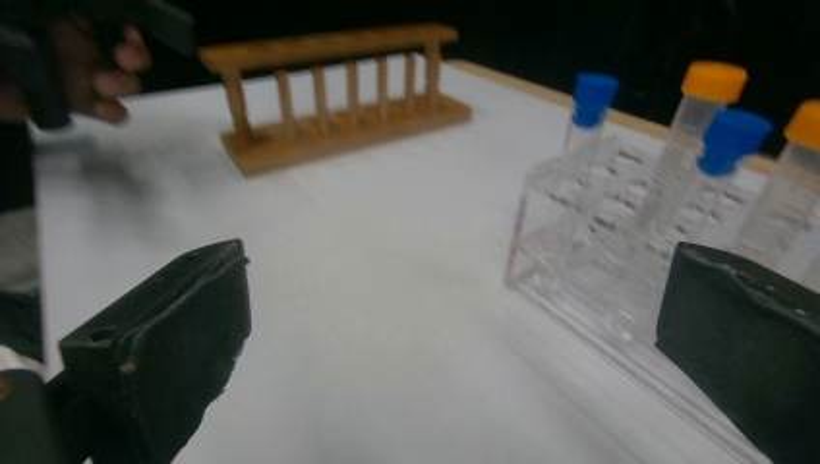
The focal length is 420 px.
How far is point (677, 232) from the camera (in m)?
0.169
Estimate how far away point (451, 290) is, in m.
0.237
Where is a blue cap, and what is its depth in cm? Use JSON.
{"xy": [739, 130], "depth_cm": 13.6}
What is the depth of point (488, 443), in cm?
16.6
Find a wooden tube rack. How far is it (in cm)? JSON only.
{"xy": [265, 147], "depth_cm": 35.2}
